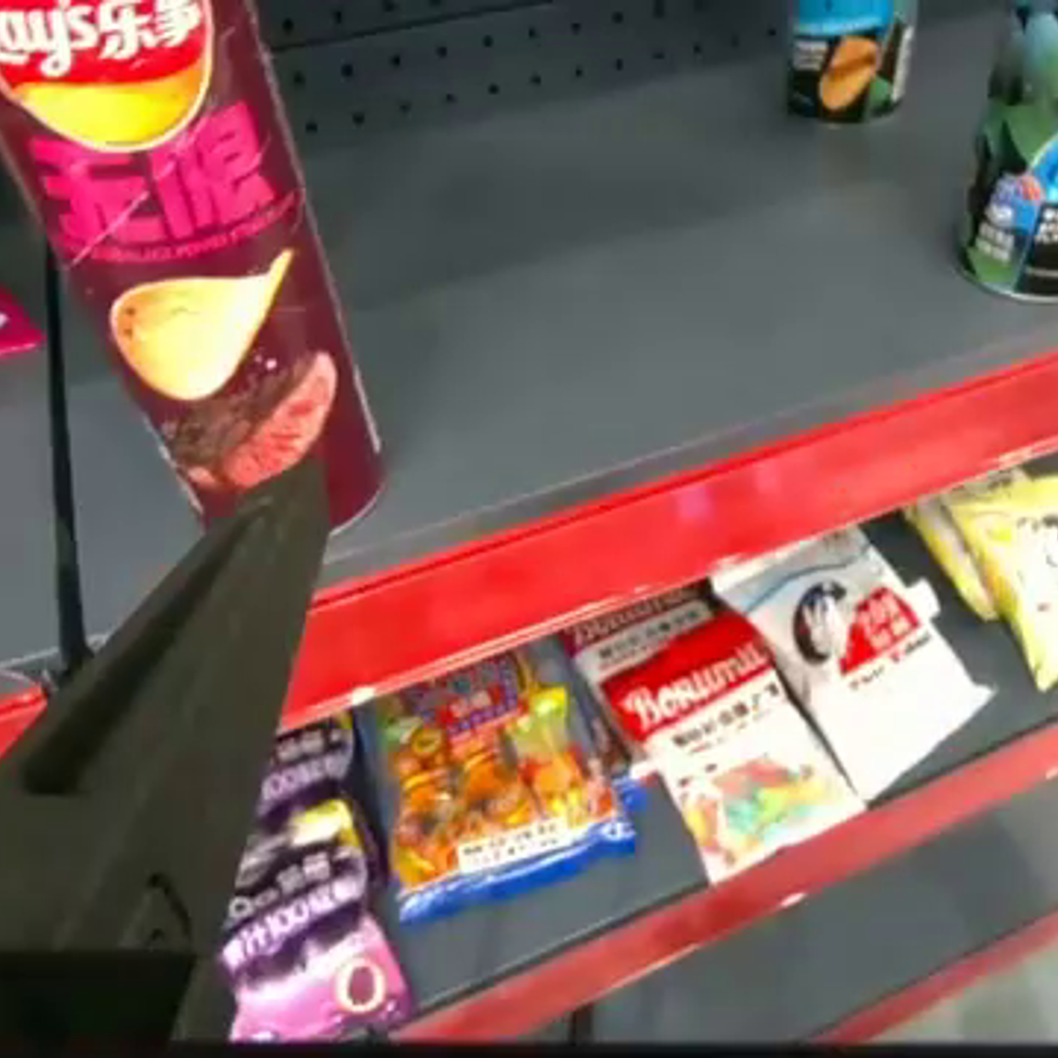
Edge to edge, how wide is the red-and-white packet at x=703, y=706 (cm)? 10.9cm, roughly.
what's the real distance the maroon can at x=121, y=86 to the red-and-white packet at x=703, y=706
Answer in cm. Roughly 55.5cm.
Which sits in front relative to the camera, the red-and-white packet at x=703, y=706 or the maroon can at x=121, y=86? Pretty sure it's the maroon can.
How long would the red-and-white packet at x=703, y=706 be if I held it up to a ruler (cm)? I'd guess 16.5cm.
